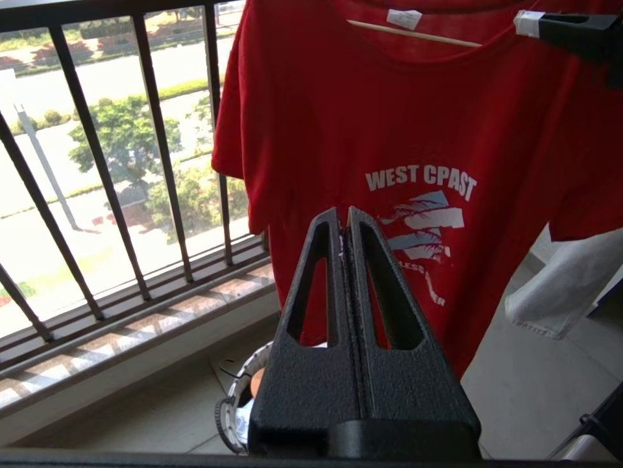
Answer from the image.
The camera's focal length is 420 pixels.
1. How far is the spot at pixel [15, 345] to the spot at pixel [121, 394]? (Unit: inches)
About 11.3 inches
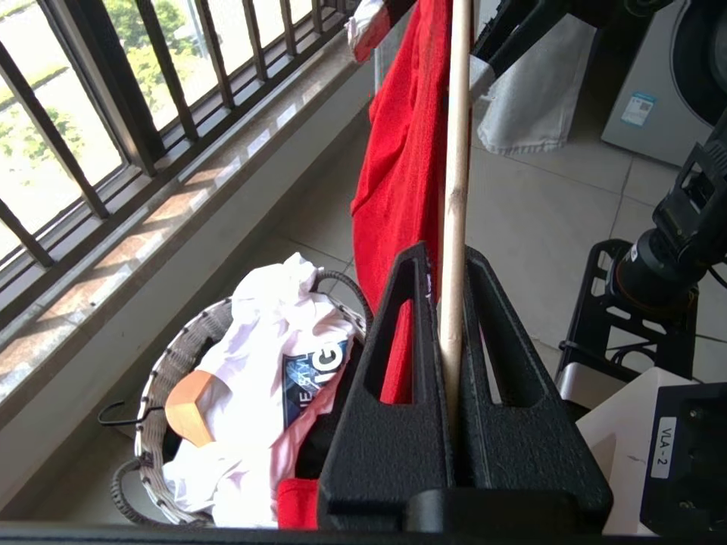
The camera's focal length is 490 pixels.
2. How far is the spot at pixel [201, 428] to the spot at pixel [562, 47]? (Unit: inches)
About 27.8 inches
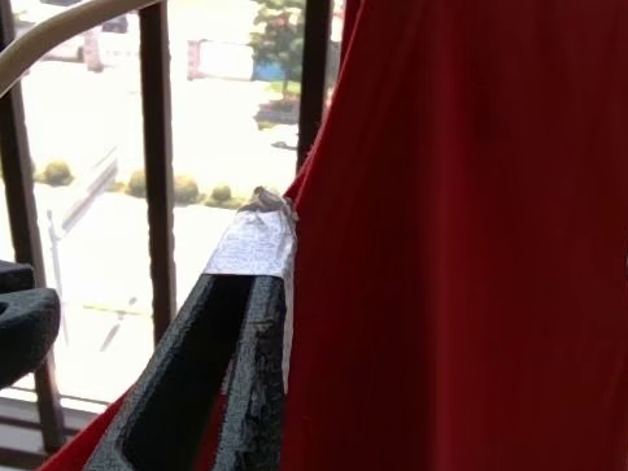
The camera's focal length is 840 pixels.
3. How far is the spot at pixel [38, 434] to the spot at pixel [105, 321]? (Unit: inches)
About 5.0 inches
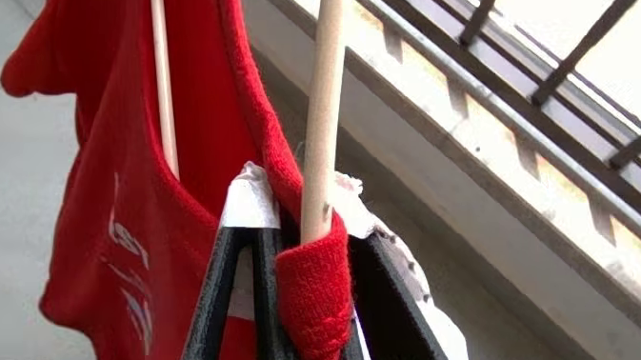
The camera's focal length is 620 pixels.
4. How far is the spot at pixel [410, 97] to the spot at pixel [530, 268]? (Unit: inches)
About 10.0 inches
